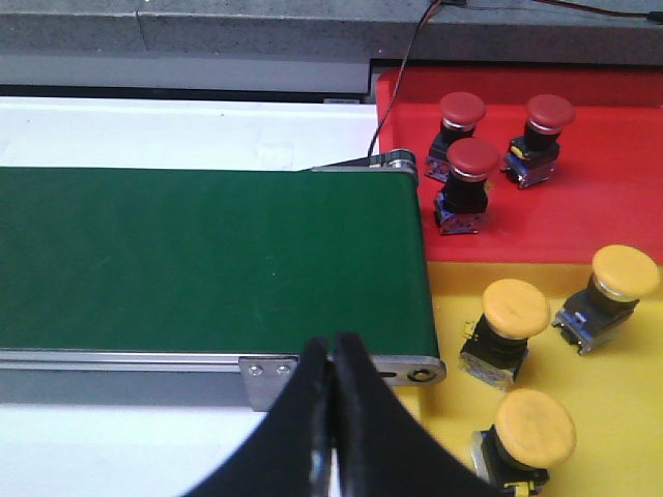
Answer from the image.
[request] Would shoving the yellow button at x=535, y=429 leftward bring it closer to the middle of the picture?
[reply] yes
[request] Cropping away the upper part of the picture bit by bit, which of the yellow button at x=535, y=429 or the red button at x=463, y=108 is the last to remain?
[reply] the yellow button
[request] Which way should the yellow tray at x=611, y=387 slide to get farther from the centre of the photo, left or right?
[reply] right
